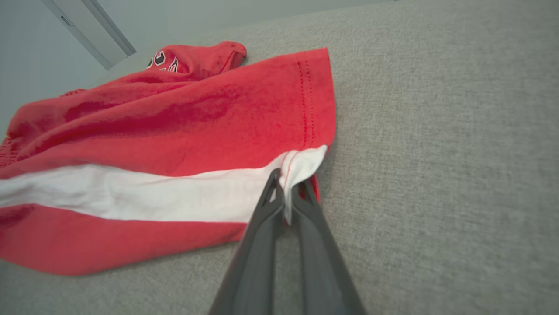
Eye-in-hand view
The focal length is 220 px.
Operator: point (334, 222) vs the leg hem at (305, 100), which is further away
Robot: The leg hem at (305, 100).
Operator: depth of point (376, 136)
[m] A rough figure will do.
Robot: Roughly 0.12 m.
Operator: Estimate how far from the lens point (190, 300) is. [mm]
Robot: Roughly 99 mm.
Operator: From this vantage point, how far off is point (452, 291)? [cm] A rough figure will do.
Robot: Roughly 7 cm.
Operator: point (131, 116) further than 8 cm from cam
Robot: Yes.
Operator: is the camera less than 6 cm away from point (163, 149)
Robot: No.
